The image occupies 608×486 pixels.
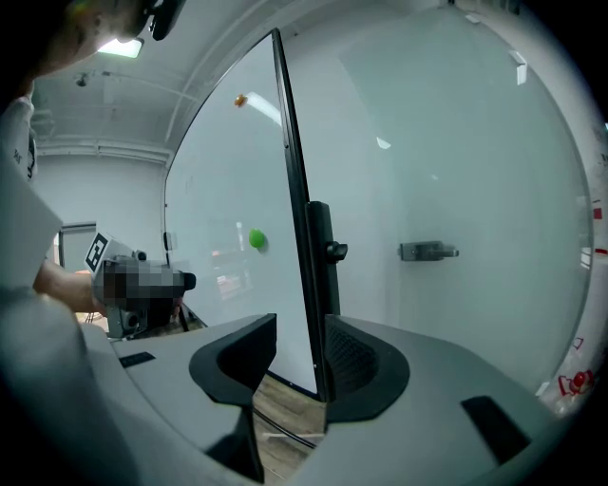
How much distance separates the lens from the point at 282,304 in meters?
0.200

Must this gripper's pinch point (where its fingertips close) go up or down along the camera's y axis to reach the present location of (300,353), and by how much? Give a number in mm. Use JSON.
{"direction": "down", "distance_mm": 122}

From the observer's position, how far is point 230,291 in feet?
0.938

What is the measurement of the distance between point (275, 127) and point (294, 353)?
1.168 ft

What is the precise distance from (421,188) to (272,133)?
58.6cm

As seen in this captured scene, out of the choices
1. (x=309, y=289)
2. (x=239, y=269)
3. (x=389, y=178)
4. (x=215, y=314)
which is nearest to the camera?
(x=309, y=289)

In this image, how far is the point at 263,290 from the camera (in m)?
0.220

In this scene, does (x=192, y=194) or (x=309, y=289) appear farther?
(x=192, y=194)

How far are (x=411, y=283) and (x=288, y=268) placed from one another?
1.946ft

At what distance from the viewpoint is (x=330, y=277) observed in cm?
16.0

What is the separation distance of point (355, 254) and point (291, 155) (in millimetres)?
569

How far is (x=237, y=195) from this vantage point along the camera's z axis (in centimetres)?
23.8

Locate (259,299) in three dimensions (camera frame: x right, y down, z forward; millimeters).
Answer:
(-72, 97, 228)

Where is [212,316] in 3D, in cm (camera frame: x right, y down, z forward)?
(-28.7, 23.8, 38.5)

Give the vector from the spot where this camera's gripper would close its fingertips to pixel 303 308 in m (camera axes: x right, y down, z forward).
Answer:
(0.009, 0.034, 0.073)

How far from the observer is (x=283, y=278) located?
0.194 m

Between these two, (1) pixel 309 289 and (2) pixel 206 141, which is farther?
(2) pixel 206 141

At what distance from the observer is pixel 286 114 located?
16.6 centimetres

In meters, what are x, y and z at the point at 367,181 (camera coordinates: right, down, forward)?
(0.292, -0.273, 0.584)

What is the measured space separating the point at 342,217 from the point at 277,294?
0.546m

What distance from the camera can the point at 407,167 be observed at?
1.559 ft

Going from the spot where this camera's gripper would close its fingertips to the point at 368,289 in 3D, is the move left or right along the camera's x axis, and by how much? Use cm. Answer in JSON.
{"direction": "right", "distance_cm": 31.8}

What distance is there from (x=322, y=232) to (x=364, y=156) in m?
0.631

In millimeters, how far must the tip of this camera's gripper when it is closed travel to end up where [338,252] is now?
80

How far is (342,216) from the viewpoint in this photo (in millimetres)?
659

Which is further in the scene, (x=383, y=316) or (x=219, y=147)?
(x=383, y=316)

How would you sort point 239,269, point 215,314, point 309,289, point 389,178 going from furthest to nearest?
point 389,178
point 215,314
point 239,269
point 309,289
